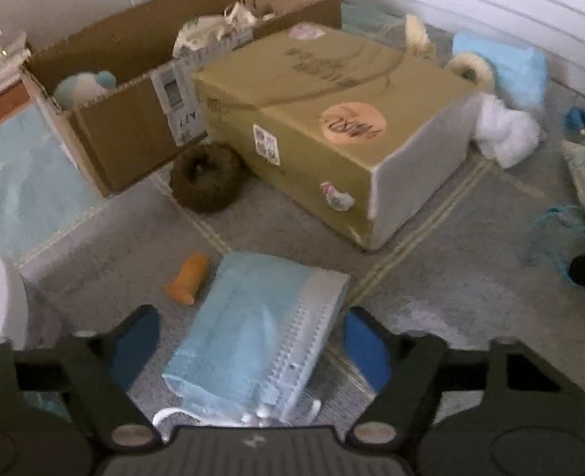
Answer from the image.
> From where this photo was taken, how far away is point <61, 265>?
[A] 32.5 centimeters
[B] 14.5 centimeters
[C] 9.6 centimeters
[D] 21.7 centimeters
D
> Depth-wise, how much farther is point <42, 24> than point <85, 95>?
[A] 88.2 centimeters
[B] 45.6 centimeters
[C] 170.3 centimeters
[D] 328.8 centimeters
B
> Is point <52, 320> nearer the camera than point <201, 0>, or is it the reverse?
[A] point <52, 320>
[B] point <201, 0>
A
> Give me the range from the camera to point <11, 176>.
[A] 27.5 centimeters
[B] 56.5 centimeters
A
